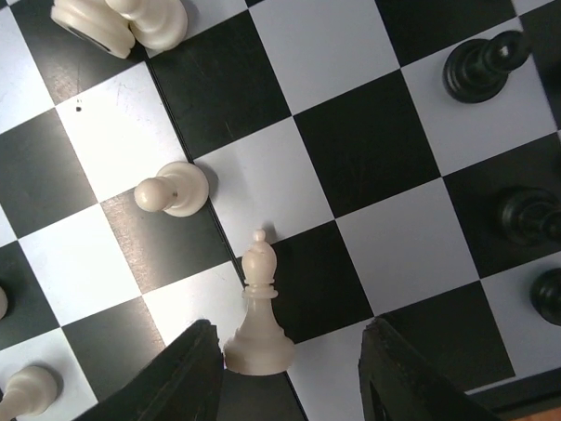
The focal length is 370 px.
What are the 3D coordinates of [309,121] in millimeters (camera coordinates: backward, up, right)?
(-101, 25, 8)

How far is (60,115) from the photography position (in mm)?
110

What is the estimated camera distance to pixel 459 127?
0.097m

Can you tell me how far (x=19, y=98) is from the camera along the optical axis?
0.363 ft

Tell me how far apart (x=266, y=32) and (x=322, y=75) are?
0.064 feet

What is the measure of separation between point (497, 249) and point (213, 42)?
0.098m

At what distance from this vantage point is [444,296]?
104 mm

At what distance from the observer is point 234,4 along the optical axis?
10.0 cm

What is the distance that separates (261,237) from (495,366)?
78 millimetres

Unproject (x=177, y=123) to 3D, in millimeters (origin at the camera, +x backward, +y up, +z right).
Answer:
(-106, 25, -30)

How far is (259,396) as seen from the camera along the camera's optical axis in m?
0.115

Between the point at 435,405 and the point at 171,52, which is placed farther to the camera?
the point at 171,52

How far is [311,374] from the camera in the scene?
4.40 inches

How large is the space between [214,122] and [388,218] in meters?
0.057

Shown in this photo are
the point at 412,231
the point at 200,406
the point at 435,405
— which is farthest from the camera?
the point at 412,231

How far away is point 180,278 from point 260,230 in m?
0.030

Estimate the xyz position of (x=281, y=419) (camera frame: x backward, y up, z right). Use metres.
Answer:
(-0.115, -0.066, 0.000)

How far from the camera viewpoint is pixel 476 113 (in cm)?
9.6

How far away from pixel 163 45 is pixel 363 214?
0.073 m

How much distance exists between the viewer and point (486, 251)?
101 mm

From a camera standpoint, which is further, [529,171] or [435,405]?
[529,171]

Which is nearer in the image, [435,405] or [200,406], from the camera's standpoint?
[435,405]

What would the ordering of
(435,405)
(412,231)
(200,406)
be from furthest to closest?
(412,231)
(200,406)
(435,405)
